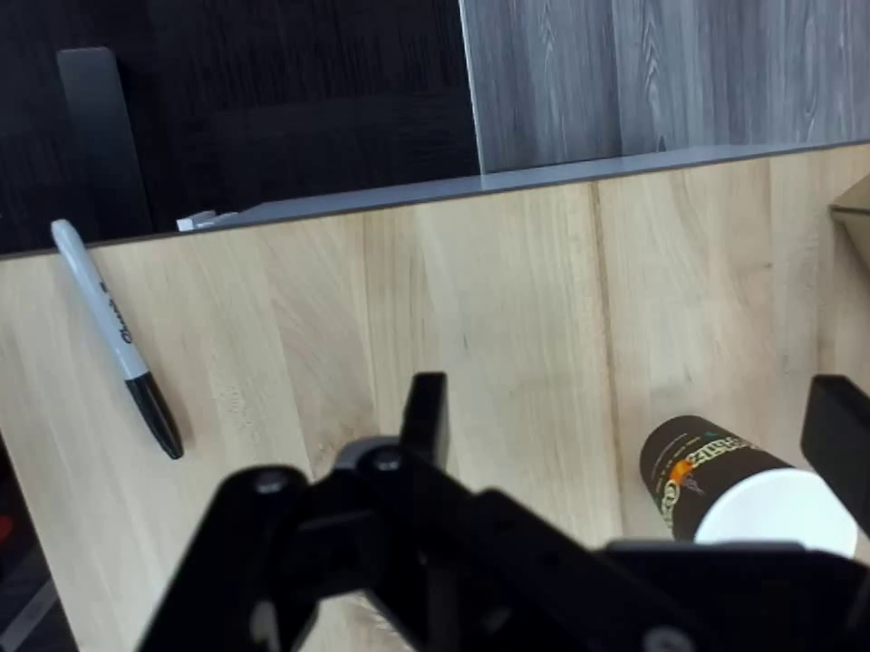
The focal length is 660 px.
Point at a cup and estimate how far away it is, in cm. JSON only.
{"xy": [731, 494], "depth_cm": 31.8}
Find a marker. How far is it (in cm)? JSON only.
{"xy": [95, 292], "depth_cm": 33.9}
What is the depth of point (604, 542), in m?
0.447
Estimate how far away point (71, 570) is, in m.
0.382
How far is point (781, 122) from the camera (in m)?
1.331
